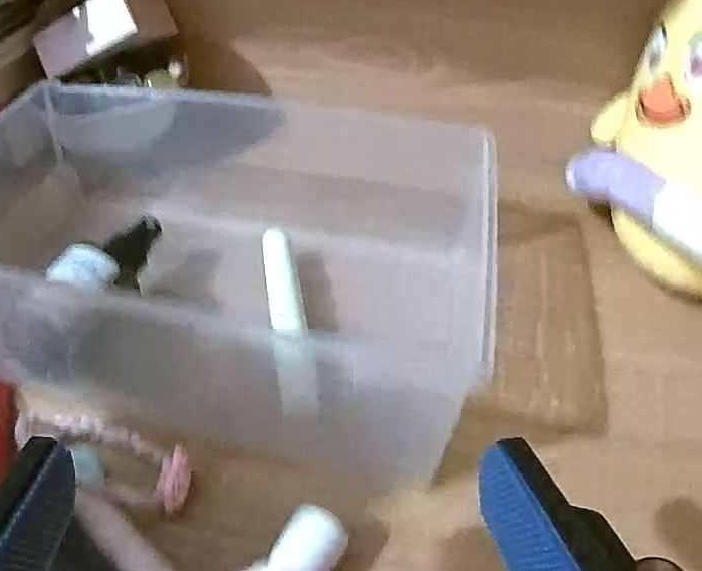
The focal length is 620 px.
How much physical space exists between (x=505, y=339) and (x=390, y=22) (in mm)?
222

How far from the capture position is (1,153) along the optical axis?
0.288 metres

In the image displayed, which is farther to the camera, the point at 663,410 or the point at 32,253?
the point at 32,253

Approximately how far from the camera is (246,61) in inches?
16.23

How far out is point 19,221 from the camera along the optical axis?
31.0 centimetres

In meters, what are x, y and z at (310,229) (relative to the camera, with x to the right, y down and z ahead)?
(-0.022, -0.031, 0.346)

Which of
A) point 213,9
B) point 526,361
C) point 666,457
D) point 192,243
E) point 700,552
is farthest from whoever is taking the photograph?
point 213,9

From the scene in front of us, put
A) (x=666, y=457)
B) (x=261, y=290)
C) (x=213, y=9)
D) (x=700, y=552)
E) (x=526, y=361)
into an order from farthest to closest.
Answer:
(x=213, y=9)
(x=261, y=290)
(x=526, y=361)
(x=666, y=457)
(x=700, y=552)

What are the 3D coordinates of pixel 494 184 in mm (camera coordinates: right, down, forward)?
(61, -42, 255)

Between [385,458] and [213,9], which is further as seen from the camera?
[213,9]

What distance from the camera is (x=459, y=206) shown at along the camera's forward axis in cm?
32.2

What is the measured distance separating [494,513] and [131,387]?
0.161 metres

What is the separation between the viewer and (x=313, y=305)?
302 millimetres

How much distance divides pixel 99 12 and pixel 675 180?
33.3cm

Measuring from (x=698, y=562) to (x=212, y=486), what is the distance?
197 millimetres

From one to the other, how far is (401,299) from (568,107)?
0.660ft

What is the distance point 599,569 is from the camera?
2.91 inches

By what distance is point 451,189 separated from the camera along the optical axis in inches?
12.46

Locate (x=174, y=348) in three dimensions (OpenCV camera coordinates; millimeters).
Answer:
(-58, 21, 199)

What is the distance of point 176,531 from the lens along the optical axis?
8.11 inches

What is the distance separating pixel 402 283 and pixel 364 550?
0.483 ft

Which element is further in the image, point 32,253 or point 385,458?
point 32,253

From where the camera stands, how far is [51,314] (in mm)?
201
